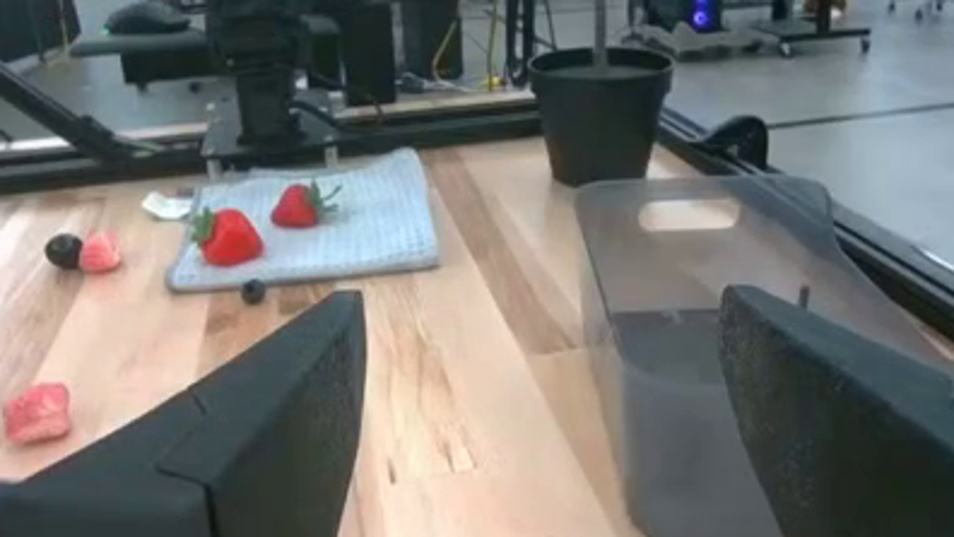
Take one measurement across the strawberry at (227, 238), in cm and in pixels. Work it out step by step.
True size ≈ 4.2 cm
Edge pixels: (193, 238), (258, 238)
Size in pixels = 258 − 193 = 65 px
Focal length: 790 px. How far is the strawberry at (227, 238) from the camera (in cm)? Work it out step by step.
Depth = focal length × true size ÷ size in pixels = 790 × 4.2 ÷ 65 = 51.0 cm
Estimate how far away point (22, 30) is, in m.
4.165
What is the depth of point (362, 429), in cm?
37.5
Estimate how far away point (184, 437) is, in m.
0.066
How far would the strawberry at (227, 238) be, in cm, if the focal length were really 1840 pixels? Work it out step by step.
Depth = focal length × true size ÷ size in pixels = 1840 × 4.2 ÷ 65 = 118.9 cm
